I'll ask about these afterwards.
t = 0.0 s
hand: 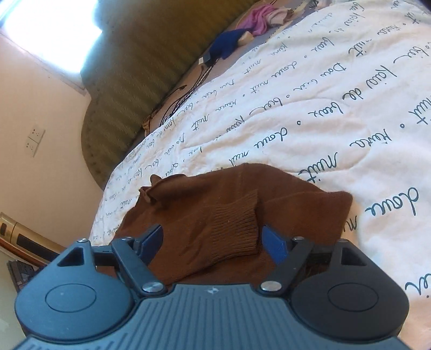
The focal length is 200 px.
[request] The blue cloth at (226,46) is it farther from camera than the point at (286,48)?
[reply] Yes.
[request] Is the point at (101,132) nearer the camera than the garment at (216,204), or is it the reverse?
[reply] The garment at (216,204).
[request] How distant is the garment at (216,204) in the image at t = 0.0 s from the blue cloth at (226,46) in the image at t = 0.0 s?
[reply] 74.0 cm.
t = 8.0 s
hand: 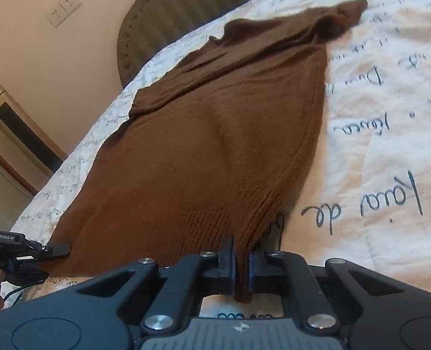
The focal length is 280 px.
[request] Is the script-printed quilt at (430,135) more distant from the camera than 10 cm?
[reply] Yes.
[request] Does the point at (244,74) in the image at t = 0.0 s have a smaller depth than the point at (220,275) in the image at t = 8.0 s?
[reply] No.
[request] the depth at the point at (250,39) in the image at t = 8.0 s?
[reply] 47.7 cm.
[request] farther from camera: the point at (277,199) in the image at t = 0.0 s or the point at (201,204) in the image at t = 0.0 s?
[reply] The point at (201,204) in the image at t = 0.0 s.
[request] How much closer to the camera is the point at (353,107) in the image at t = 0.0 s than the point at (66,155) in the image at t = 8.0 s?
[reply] 99.1 cm.
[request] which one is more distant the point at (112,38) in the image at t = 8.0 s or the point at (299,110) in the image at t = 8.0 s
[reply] The point at (112,38) in the image at t = 8.0 s.
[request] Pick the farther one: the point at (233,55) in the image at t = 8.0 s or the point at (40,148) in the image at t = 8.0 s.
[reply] The point at (40,148) in the image at t = 8.0 s.
